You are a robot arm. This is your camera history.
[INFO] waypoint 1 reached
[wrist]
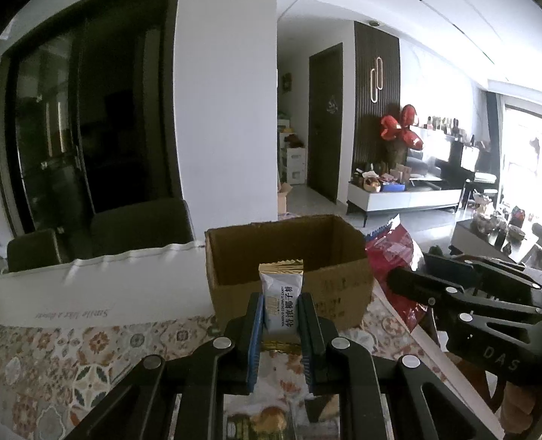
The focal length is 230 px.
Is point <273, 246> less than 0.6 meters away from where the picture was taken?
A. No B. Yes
B.

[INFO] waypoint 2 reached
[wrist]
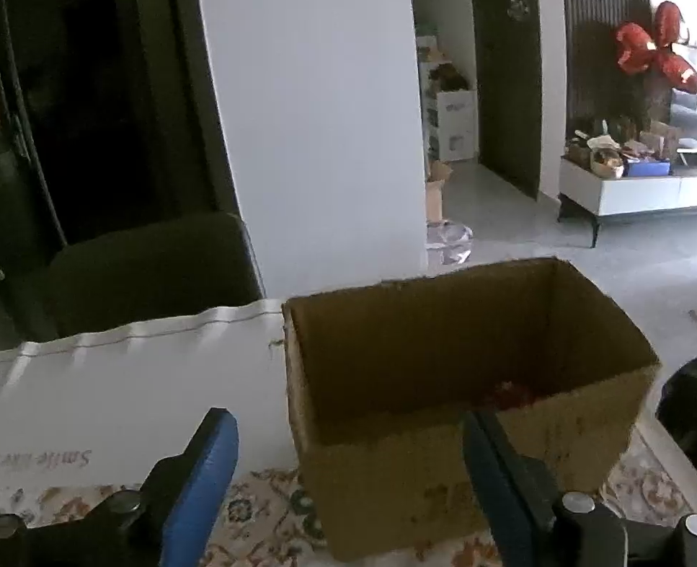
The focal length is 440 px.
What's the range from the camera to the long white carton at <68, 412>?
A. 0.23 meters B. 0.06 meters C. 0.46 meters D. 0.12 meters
C.

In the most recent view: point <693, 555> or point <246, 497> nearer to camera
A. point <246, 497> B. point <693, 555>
B.

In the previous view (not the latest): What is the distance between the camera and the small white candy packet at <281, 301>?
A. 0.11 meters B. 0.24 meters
A.

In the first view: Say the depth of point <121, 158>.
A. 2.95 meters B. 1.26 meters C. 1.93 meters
B.

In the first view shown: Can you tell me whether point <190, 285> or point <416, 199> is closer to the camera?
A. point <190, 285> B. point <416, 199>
A.

